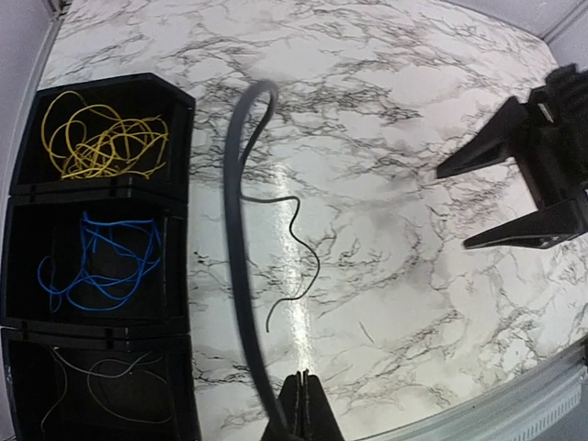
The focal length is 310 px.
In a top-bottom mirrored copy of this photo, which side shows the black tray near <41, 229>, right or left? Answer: left
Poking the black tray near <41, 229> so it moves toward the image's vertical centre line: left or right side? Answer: left
